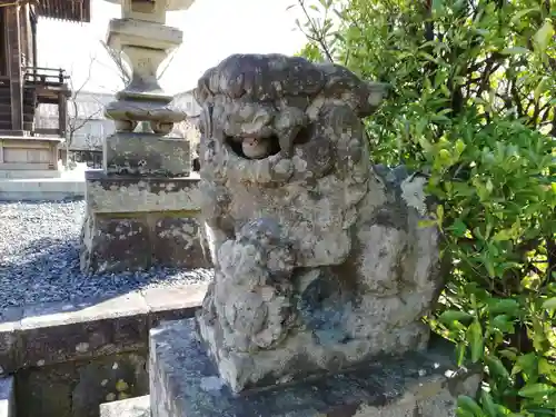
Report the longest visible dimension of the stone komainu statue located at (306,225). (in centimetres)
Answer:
73.3 cm
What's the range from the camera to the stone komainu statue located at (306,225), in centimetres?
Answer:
144.9 cm
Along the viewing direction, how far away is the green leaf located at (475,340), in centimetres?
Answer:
132.6 cm
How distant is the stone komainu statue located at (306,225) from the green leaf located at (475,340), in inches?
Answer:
17.4 in
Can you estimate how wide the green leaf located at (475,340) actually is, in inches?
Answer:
1.1 in
